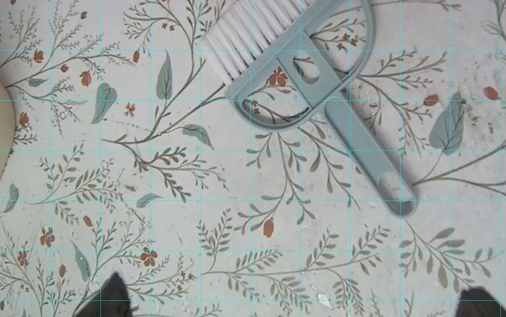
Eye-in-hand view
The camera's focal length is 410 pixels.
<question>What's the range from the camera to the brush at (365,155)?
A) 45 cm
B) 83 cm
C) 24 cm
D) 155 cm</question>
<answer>C</answer>
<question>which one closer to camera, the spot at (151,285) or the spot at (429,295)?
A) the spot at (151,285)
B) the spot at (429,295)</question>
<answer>B</answer>
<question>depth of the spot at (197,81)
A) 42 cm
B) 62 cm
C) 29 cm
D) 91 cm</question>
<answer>C</answer>
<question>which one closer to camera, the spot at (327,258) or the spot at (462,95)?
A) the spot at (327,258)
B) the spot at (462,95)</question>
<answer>B</answer>
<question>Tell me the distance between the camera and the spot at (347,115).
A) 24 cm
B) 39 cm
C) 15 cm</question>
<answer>A</answer>
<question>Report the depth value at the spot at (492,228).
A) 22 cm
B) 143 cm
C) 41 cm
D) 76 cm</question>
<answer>A</answer>
